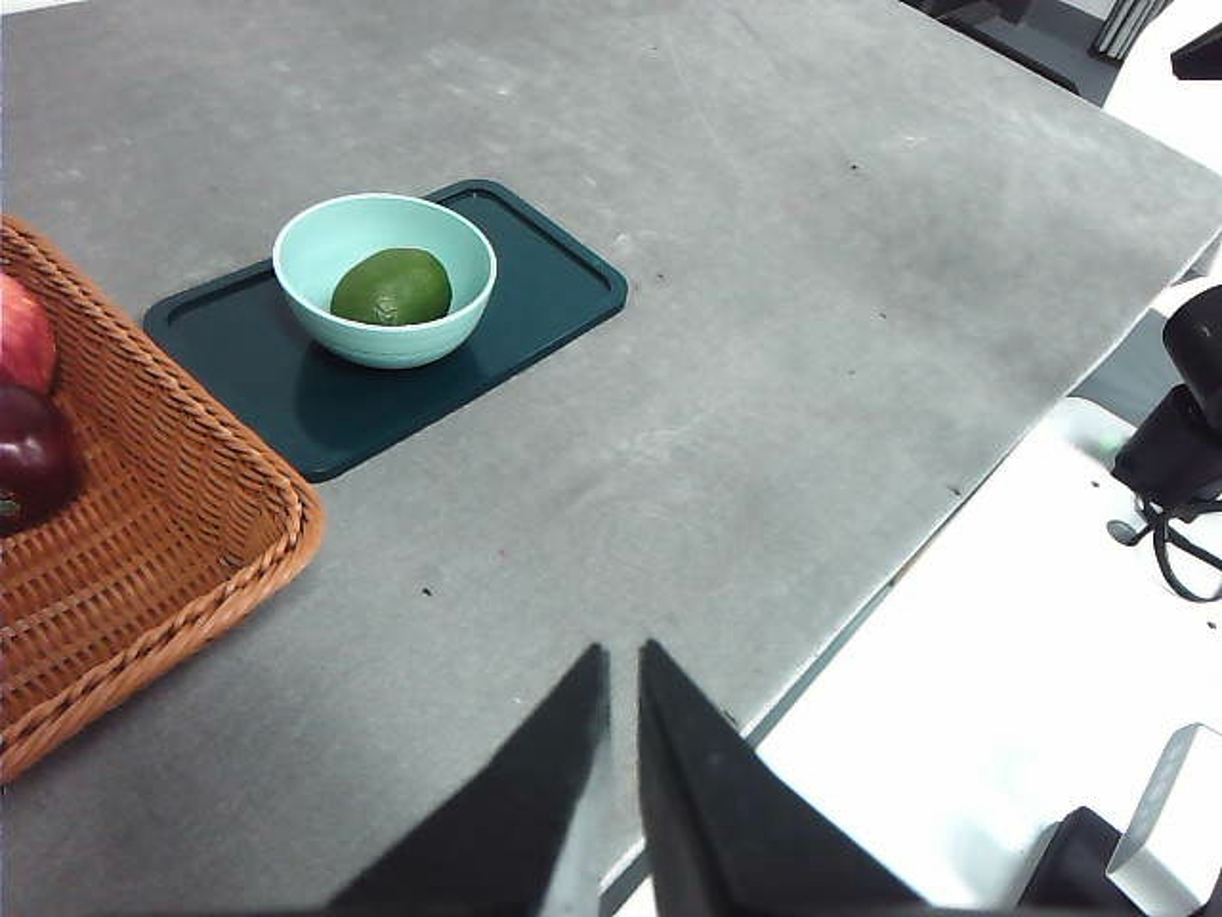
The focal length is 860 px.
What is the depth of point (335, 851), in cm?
34.4
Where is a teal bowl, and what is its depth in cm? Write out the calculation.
Pixel: (386, 344)
Edge pixels: (279, 280), (495, 280)
Apparent size = 495 − 279 = 216 px
Physical size ≈ 11.8 cm
Depth = focal length × physical size / apparent size = 860 × 11.8 / 216 = 47.0 cm
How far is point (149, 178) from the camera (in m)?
0.58
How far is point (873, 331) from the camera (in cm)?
61.5
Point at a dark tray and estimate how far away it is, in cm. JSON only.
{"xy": [556, 287], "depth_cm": 58.1}
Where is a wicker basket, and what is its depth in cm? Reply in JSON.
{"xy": [134, 554], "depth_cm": 40.1}
